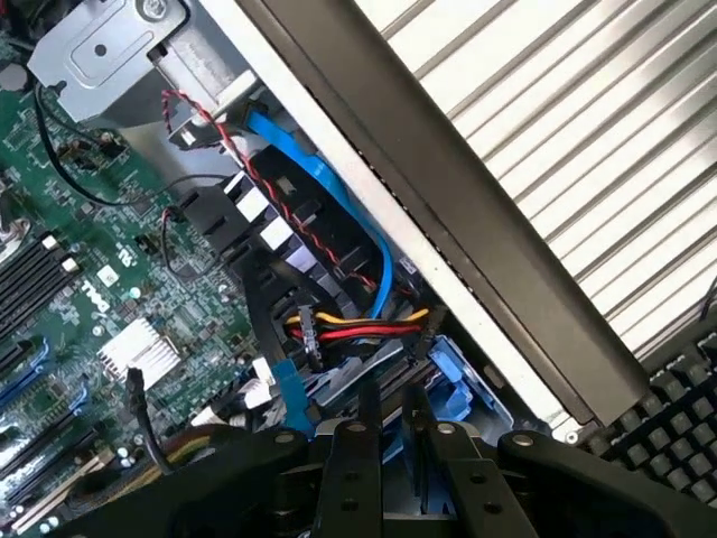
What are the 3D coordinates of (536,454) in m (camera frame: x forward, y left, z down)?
(0.098, -0.040, 0.041)

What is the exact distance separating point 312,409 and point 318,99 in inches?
4.51

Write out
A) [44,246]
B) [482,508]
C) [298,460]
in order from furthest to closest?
[44,246], [298,460], [482,508]

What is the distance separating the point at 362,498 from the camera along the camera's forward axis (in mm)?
77

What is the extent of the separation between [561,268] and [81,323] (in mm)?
333

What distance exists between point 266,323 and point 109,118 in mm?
175

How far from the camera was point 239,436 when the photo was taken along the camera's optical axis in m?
0.271

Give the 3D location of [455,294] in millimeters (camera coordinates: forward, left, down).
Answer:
(175, -39, 8)

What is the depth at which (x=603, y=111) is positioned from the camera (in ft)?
1.118

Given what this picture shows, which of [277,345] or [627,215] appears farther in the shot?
[627,215]

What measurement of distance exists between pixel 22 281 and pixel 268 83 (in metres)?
0.276

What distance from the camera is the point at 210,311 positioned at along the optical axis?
331mm

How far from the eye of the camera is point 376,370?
0.203 metres

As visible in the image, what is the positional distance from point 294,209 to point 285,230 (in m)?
0.014

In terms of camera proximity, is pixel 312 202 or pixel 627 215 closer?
pixel 312 202

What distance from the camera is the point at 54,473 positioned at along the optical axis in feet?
1.096

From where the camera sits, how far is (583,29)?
0.335m

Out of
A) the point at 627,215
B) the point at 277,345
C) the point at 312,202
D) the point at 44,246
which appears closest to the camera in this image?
the point at 277,345

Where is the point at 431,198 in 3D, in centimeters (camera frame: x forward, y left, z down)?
(17.1, -2.9, -2.9)

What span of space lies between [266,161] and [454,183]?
11.3 centimetres

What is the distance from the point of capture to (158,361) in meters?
0.325

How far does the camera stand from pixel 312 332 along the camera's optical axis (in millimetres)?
152
